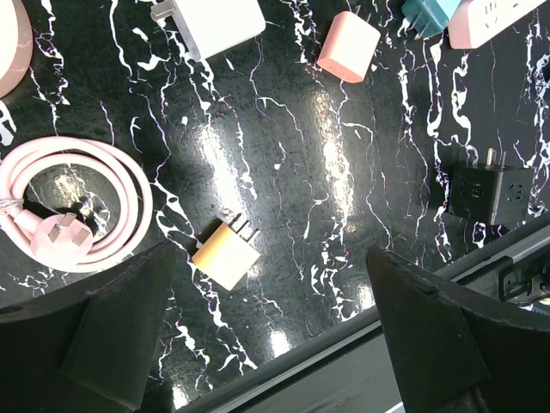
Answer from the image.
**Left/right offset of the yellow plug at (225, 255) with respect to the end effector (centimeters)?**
4.1 left

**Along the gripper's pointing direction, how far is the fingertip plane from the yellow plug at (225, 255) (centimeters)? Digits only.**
7.1

